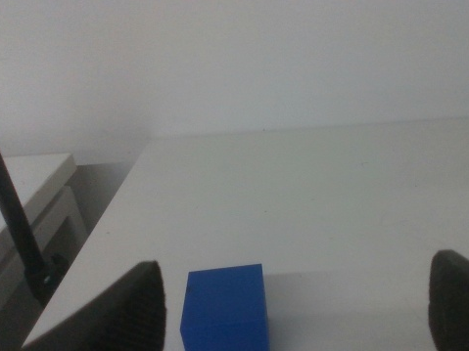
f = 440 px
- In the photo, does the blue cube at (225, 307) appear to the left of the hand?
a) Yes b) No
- a)
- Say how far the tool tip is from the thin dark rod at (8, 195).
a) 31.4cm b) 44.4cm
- b)
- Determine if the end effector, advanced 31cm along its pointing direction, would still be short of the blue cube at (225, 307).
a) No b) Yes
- a)
